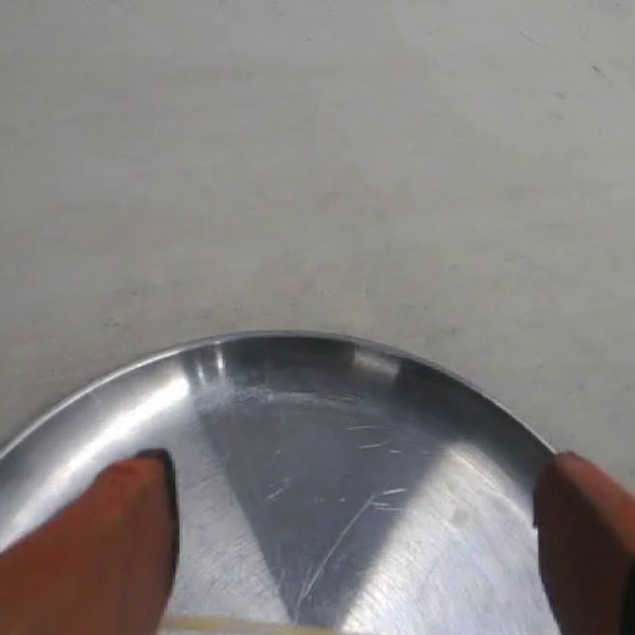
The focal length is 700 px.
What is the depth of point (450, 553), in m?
0.26
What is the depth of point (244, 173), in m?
0.37
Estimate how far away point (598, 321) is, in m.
0.35
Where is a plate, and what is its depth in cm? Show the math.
Position in the image: (354, 481)
Endpoints: (234, 615), (265, 334)
Size in the image = √((265 - 234)² + (615 - 334)²) = 283 px
Actual size ≈ 10.3 cm
Depth = focal length · actual size / size in the image = 700 · 10.3 / 283 = 25.5 cm
